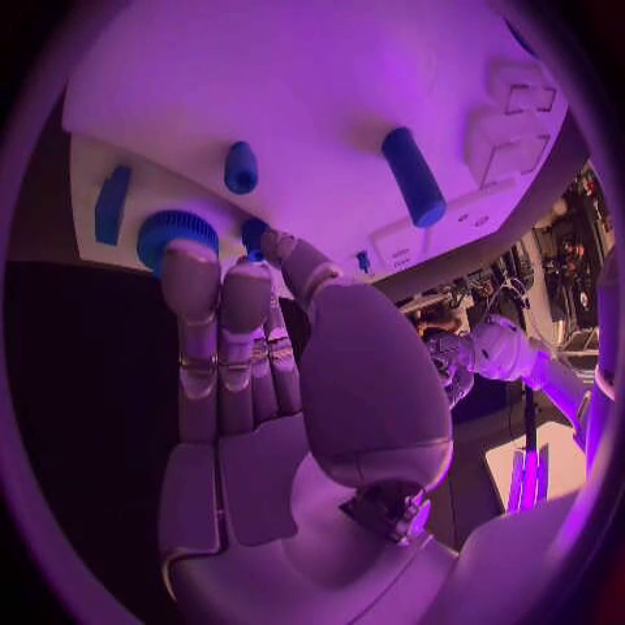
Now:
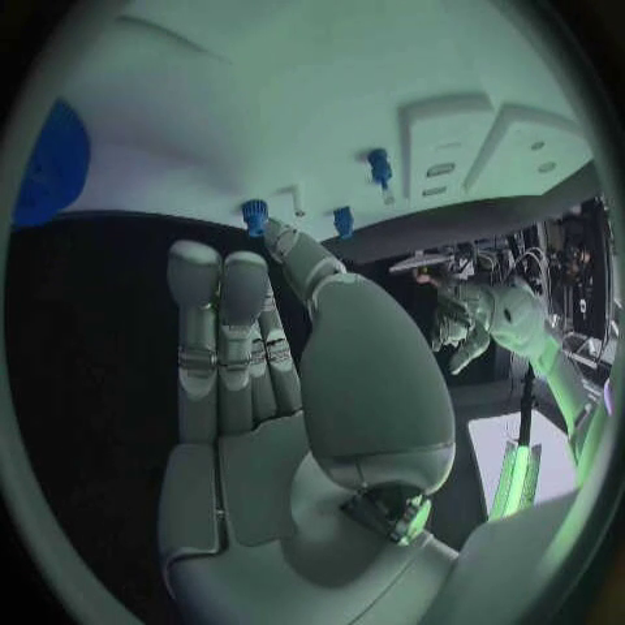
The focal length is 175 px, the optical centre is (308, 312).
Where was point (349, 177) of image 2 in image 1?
[346, 266]
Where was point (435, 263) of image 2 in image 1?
[434, 303]
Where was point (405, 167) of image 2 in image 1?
[379, 255]
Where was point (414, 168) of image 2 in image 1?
[384, 256]
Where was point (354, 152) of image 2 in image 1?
[348, 256]
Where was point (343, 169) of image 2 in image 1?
[342, 263]
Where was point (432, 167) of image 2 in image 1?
[396, 253]
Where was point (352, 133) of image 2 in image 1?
[346, 249]
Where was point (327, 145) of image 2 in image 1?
[334, 255]
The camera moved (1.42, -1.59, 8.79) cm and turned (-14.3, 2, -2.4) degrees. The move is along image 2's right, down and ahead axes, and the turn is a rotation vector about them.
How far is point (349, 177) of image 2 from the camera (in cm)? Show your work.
Match in image 1: (346, 266)
Lens distortion: too large to triangulate
Depth ≈ 11.9 cm
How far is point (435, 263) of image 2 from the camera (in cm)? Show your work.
Match in image 1: (434, 303)
Lens distortion: too large to triangulate
Depth ≈ 128.7 cm
